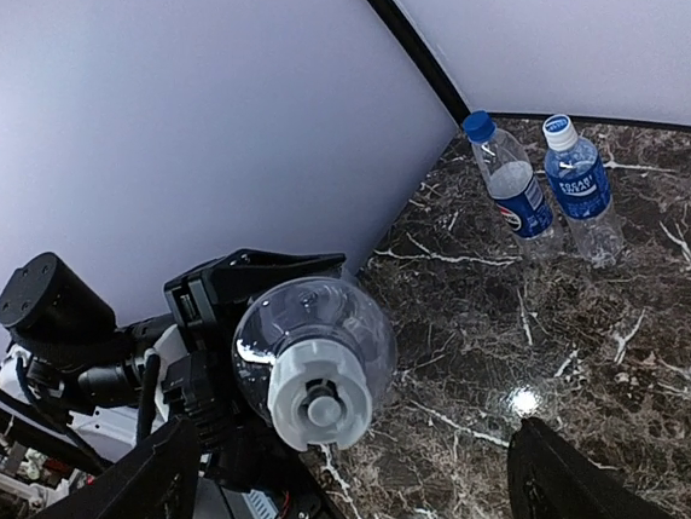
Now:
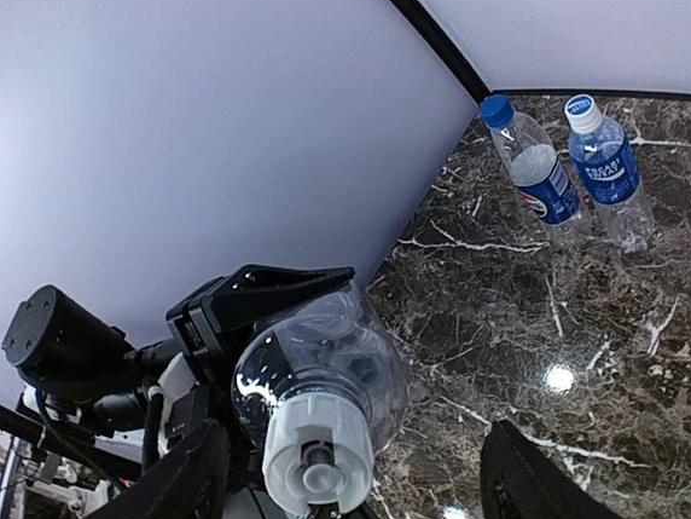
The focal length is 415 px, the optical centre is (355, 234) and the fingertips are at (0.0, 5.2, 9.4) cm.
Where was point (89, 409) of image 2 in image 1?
[74, 381]
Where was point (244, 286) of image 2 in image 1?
[241, 263]
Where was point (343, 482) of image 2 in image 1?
[344, 418]
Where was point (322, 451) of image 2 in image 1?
[324, 391]
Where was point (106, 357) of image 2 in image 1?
[98, 327]
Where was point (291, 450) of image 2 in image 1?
[299, 381]
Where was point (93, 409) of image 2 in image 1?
[77, 382]
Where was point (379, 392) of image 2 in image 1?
[373, 353]
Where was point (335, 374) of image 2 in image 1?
[334, 329]
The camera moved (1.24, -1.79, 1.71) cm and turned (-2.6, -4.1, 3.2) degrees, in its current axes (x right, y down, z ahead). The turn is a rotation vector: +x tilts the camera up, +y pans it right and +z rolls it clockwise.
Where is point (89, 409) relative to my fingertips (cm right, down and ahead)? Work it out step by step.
Same point in image 1: (74, 381)
Lens distortion: noticeable, but triangulation still works here
Corrected for the turn = (74, 381) rotated by (2.6, 4.1, -3.2) degrees = (127, 368)
Disparity in y = 368 - 409 = -41 px
Pixels from centre = 368 - 234 = 134 px
Depth = (focal length × move down - pixels from centre × move ahead) / disparity = (415 × (-1.79) - 134 × 1.71) / (-41) = (-742.85 - 229.14) / (-41) = -971.99 / (-41) = 23.7 cm
Right of the camera ≈ -19.0 cm
Down from the camera ≈ 12.5 cm
From the fingertips = (right, down, depth) - fingertips = (-19.0, 12.5, 23.7) - (0.0, 5.2, 9.4) = (-19.0, 7.3, 14.3) cm
Is that point where the fingertips would close? no
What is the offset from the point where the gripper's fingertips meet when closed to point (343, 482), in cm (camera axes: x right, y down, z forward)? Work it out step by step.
Same point in image 1: (344, 418)
Lens distortion: too large to triangulate
Estimated depth ≈ 9.9 cm
Right of the camera ≈ -0.3 cm
Down from the camera ≈ 6.7 cm
From the fingertips = (right, down, depth) - fingertips = (-0.3, 6.7, 9.9) - (0.0, 5.2, 9.4) = (-0.3, 1.5, 0.5) cm
Is that point where the fingertips would close? maybe
